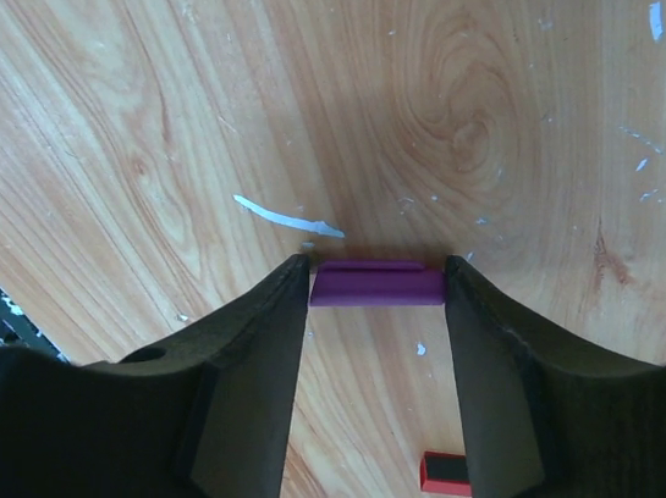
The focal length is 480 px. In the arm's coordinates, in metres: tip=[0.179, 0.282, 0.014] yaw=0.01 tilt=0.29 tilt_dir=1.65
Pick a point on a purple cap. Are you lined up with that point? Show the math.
Purple cap: at (347, 283)
Spot straight below the gripper: (359, 264)
Gap right in the image ≈ -0.004 m
Gap up in the image ≈ -0.002 m
Image right, in the arm's axes = (cos(yaw), sin(yaw)) = (cos(0.01), sin(0.01)) = (1.000, 0.010)
Image up, in the arm's axes = (-sin(yaw), cos(yaw)) = (-0.010, 1.000)
Move = gap right × image right + gap up × image up = -0.004 × (1.000, 0.010) + (-0.002) × (-0.010, 1.000) = (-0.004, -0.002) m
New position = tip + move = (0.179, 0.282) + (-0.004, -0.002) = (0.175, 0.280) m
Length of the move = √((-0.004)² + (-0.002)²) = 0.004 m
Lined up (within 0.02 m)? 0.004 < 0.02, so yes
